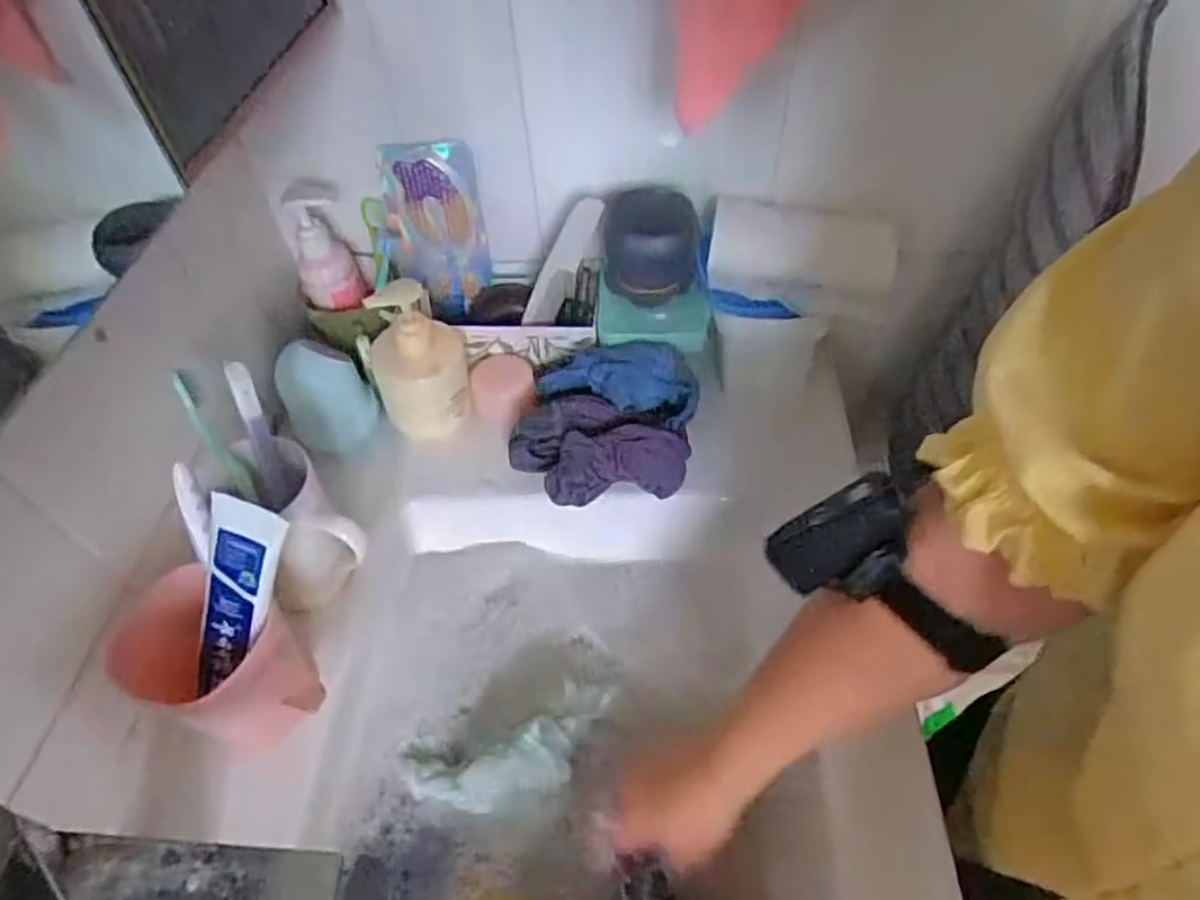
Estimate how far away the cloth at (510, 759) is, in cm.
50.6
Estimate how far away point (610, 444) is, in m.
0.541
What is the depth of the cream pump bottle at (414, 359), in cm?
57.9
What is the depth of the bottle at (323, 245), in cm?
59.6
